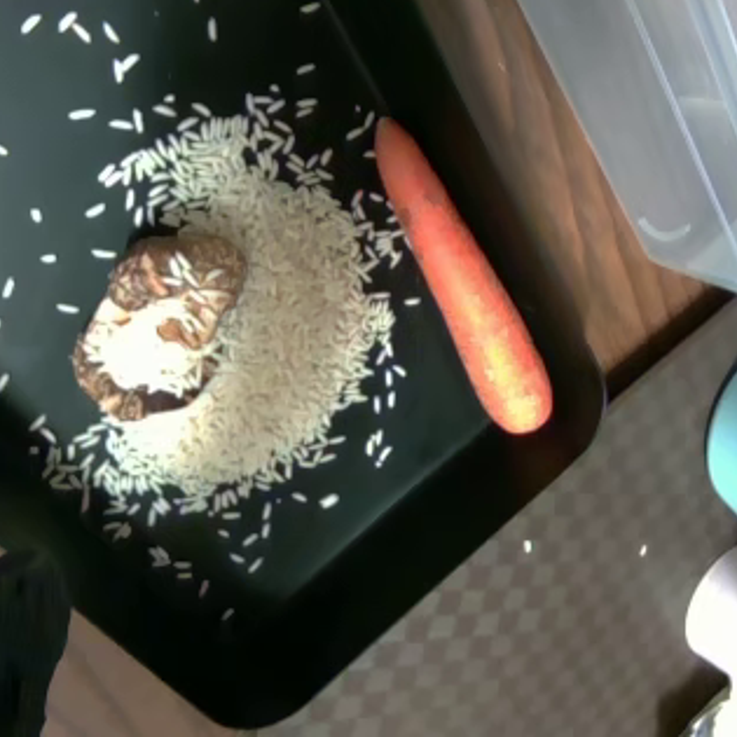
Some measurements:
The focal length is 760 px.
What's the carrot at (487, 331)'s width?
About 0.022 metres.

